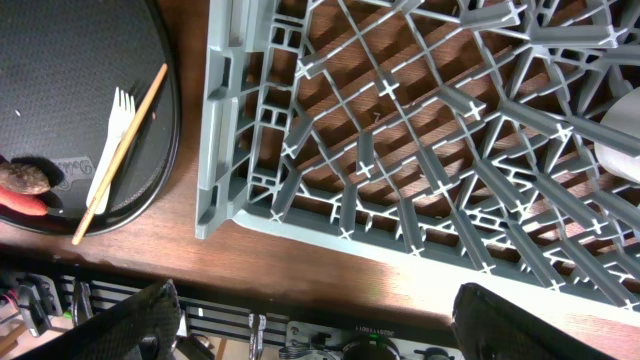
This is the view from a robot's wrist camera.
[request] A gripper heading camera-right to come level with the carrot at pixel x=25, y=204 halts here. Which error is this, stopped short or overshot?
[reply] overshot
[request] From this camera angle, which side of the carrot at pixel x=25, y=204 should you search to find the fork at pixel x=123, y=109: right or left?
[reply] right
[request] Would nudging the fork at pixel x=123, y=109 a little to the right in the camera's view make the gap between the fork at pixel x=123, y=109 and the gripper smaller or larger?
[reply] smaller
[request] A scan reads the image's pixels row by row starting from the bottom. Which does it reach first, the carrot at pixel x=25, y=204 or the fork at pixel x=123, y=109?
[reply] the carrot
